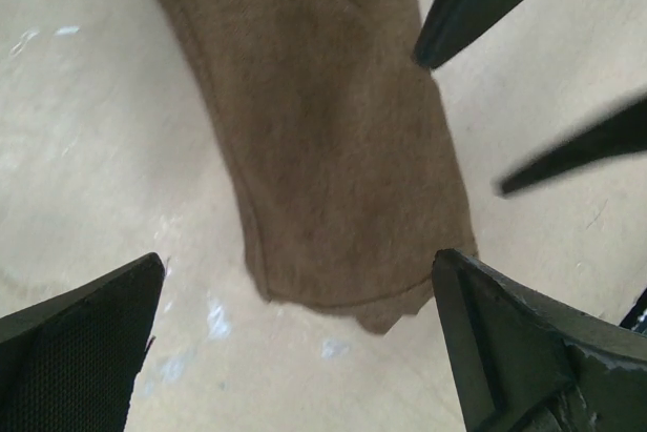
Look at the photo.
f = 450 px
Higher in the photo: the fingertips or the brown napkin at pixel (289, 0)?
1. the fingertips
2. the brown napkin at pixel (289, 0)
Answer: 2. the brown napkin at pixel (289, 0)
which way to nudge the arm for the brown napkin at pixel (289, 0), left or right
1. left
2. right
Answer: 1. left
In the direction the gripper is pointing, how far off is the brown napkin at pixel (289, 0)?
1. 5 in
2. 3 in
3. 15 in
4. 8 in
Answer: 1. 5 in
